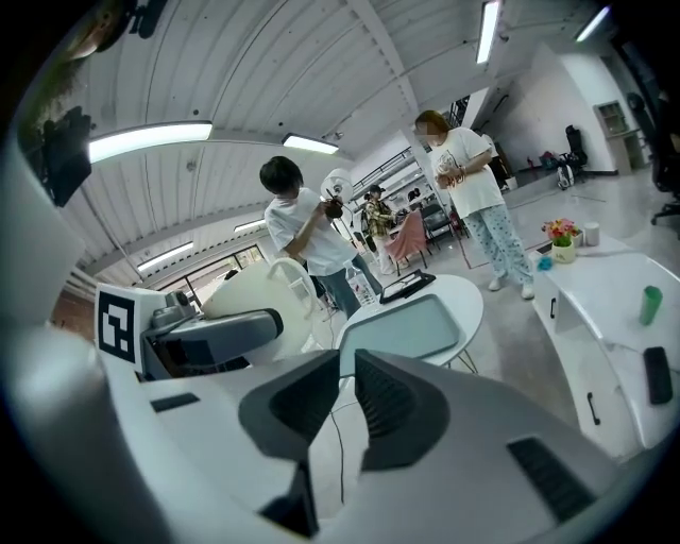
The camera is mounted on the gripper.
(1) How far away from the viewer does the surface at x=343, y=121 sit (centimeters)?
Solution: About 200.1 centimeters
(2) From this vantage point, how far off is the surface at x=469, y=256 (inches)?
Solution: About 72.0 inches
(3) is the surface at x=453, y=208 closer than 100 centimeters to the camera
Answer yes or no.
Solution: No
